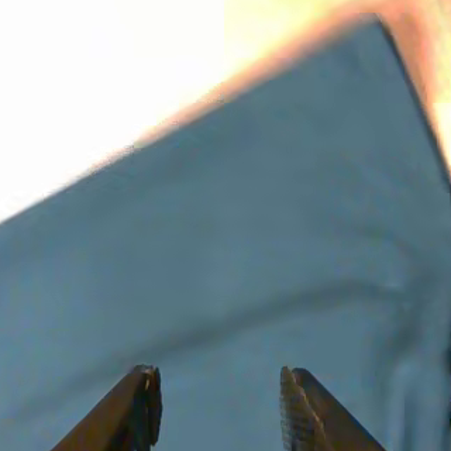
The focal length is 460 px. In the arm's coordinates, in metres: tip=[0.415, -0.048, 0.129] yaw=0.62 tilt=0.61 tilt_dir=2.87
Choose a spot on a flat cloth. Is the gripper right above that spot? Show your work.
Flat cloth: pixel (195, 250)
Spot straight below the gripper: (334, 302)
Gap right in the picture ≈ -0.074 m
Gap up in the picture ≈ 0.023 m
Picture right, in the arm's axes = (cos(yaw), sin(yaw)) = (cos(0.62), sin(0.62)) = (0.814, 0.581)
Picture up, in the arm's axes = (-sin(yaw), cos(yaw)) = (-0.581, 0.814)
Move = gap right × picture right + gap up × picture up = -0.074 × (0.814, 0.581) + 0.023 × (-0.581, 0.814) = (-0.074, -0.024) m
Target = tip + move = (0.415, -0.048) + (-0.074, -0.024) = (0.341, -0.072) m
Length of the move = √((-0.074)² + (-0.024)²) = 0.078 m
Lined up (within 0.02 m)? 0.078 ≥ 0.02, so no
